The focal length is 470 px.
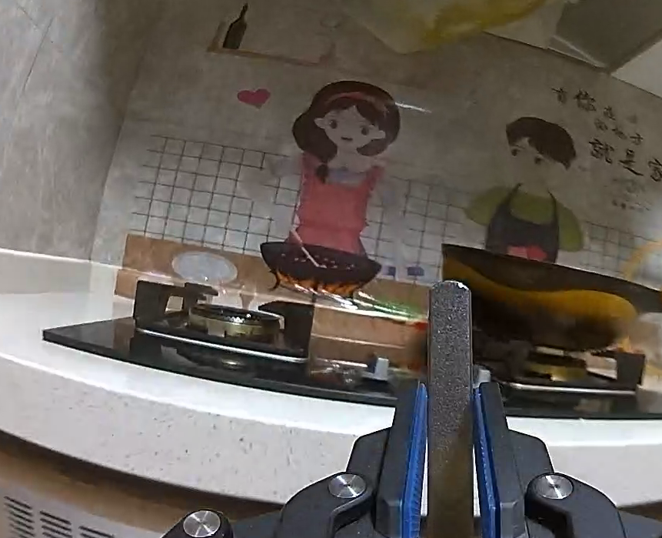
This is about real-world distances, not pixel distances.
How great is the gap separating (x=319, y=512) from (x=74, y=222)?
2.742ft

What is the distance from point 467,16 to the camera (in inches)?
27.63

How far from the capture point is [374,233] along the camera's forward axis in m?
0.873

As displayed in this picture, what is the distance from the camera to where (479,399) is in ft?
0.372

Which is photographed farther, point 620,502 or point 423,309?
point 423,309

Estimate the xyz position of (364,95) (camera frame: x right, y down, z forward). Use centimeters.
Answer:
(5.4, -33.7, 88.2)

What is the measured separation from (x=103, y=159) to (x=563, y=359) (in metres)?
0.858

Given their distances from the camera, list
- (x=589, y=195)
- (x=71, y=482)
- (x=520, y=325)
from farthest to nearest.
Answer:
(x=589, y=195) > (x=520, y=325) > (x=71, y=482)

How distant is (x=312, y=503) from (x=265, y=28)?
3.188 feet

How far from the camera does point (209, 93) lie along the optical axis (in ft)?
2.864

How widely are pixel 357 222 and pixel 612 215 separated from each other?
0.555 metres

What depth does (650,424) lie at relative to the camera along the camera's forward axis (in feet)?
1.106

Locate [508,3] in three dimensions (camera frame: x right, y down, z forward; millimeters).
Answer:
(274, -451, 663)

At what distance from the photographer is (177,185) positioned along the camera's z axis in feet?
2.837

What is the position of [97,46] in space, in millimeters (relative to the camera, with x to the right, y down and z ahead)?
(-419, -361, 670)

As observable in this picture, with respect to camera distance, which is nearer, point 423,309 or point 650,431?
point 650,431

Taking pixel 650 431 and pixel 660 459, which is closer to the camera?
pixel 660 459

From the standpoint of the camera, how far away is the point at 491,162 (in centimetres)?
88.5

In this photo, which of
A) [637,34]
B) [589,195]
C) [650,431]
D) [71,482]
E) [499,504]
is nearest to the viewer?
[499,504]

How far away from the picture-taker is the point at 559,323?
0.505 m

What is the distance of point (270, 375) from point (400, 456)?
30.1 cm

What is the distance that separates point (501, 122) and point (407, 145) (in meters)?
0.208

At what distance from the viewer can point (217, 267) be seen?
2.829 feet
